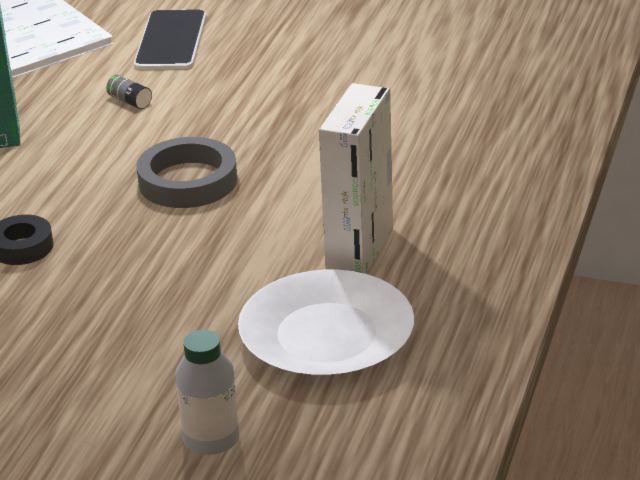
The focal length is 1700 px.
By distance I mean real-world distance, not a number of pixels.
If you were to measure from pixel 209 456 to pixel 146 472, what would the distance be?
2.16 inches

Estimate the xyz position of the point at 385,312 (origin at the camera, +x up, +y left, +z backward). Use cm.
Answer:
(-6.7, -6.1, -158.0)

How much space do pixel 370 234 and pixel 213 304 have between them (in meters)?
0.17

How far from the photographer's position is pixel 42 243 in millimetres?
1690

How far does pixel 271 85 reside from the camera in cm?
197.5

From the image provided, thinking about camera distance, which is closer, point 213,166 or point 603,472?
point 213,166

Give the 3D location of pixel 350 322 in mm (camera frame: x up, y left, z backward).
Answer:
(-76, -28, -1580)

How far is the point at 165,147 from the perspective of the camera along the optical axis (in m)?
1.82

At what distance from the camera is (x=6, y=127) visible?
6.129 feet

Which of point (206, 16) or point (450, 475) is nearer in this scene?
point (450, 475)

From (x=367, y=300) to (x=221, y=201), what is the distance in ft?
0.81

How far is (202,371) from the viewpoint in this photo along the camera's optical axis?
1.40 metres

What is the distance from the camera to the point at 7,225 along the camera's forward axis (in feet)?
5.63

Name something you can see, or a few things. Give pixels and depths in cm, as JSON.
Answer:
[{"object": "bottle", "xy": [207, 395], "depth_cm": 140.4}]

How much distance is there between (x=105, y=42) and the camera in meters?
2.07

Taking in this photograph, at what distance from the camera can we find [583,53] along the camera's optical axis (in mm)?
2009

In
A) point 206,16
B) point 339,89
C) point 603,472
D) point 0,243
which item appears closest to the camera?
point 0,243

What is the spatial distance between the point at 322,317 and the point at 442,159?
0.31 m
